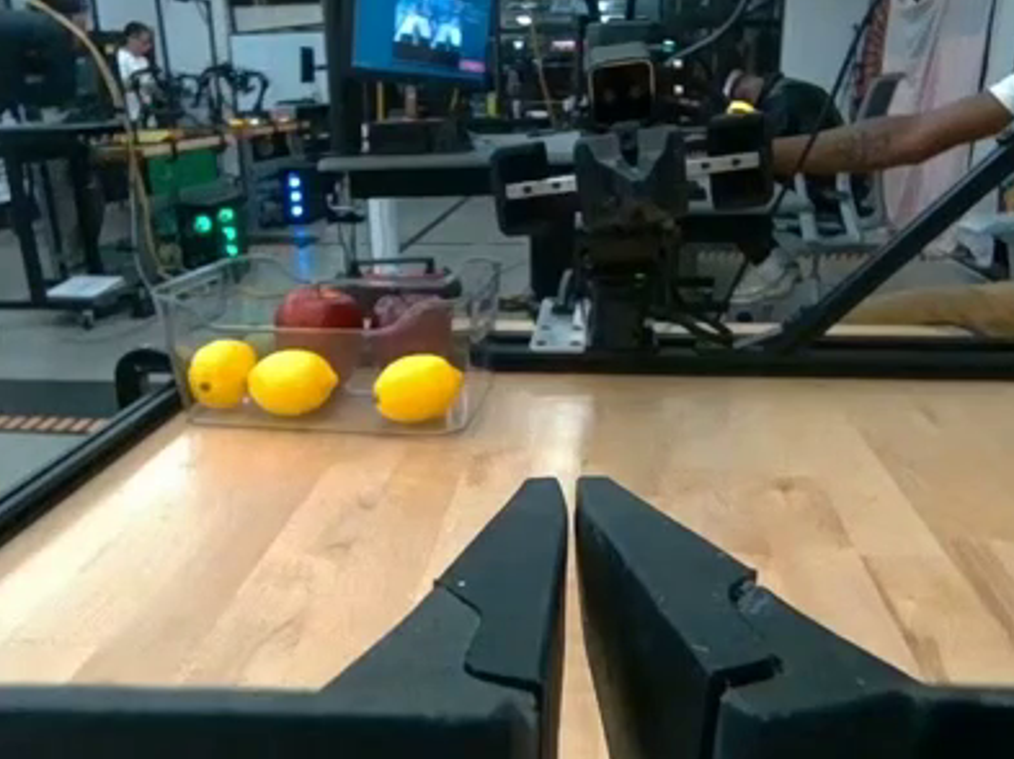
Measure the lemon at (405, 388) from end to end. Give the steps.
Actual size: about 6.4 cm
Edges: (375, 388), (460, 388)
Apparent size = 460 - 375 = 85 px
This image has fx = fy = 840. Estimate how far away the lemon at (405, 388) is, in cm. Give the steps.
Depth = focal length * actual size / apparent size = 840 * 6.4 / 85 = 63.2 cm
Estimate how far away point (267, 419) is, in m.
0.67
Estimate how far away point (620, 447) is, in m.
0.60
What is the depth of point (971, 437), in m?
0.60
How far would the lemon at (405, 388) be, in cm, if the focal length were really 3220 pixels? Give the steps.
Depth = focal length * actual size / apparent size = 3220 * 6.4 / 85 = 242.4 cm
